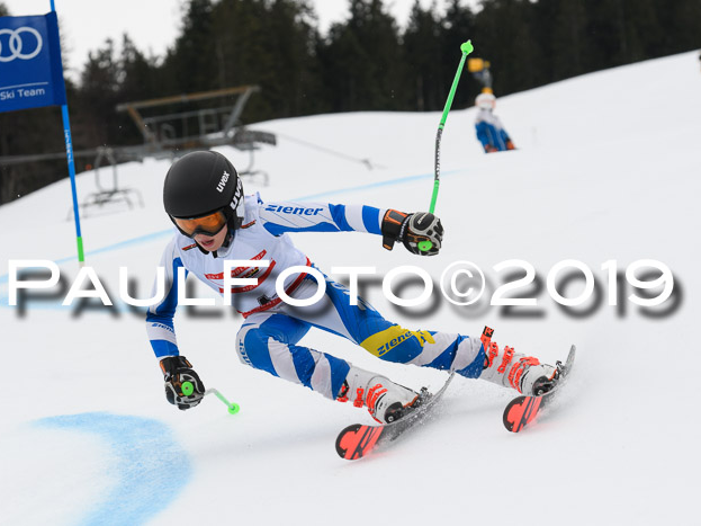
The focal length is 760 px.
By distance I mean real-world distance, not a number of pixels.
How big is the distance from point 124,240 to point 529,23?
4680cm

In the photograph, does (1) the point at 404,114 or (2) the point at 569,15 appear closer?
(1) the point at 404,114

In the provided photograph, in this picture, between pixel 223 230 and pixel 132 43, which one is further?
pixel 132 43

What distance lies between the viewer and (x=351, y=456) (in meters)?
2.70

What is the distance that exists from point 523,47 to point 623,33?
643 cm

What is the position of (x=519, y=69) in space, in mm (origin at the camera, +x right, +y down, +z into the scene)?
(10111, -11595, 45819)

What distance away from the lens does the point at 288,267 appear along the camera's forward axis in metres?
3.07

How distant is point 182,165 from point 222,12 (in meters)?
39.5

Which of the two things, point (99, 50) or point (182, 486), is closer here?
point (182, 486)

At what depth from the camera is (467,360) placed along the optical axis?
9.71 ft

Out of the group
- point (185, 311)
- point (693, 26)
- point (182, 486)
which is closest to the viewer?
point (182, 486)

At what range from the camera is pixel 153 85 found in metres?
42.5

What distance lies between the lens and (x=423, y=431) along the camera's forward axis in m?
2.87

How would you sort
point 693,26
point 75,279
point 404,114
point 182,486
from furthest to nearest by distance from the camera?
point 693,26 > point 404,114 > point 75,279 > point 182,486

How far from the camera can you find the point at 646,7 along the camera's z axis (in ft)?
154

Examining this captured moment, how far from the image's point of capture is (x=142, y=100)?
4180 cm

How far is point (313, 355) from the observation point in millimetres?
2916

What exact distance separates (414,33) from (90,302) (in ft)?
153

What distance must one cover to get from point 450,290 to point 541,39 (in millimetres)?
48074

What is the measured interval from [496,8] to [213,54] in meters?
20.0

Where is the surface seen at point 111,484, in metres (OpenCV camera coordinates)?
(-0.92, 0.86, 2.94)

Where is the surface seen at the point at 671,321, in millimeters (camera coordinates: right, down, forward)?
(1395, 255, 3336)

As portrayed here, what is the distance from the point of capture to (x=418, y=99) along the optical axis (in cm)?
4906
